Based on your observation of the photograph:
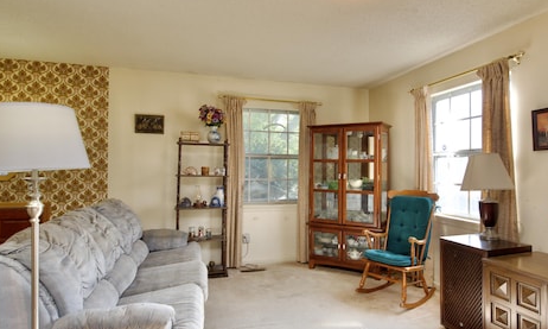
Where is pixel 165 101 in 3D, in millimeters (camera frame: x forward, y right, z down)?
(4630, -1381, -796)

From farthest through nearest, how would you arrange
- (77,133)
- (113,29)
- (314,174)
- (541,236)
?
(314,174)
(113,29)
(541,236)
(77,133)

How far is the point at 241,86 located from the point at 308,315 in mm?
3133

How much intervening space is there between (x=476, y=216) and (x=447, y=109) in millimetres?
1190

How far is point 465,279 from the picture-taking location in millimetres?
2517

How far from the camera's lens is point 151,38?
11.5 ft

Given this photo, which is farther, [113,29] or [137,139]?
[137,139]

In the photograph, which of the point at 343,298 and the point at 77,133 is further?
the point at 343,298

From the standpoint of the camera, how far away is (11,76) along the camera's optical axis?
4169mm

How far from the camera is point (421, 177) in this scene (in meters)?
3.86

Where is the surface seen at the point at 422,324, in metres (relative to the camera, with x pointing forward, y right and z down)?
(2.78, 1.25, 1.34)

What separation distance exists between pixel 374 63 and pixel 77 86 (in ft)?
11.5

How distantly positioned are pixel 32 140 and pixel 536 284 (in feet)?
8.56

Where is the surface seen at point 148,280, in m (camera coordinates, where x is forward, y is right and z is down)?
(2.63, -0.93, 0.88)

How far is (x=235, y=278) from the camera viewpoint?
13.7ft

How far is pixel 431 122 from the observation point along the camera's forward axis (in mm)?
3854

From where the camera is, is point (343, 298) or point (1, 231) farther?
point (1, 231)

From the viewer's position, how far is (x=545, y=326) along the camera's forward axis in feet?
6.12

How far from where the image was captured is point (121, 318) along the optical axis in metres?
1.61

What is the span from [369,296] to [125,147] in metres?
3.37

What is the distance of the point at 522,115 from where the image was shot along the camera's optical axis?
2.82 metres

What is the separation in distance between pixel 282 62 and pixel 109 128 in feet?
7.42

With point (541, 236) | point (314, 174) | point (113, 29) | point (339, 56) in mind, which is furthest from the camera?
point (314, 174)
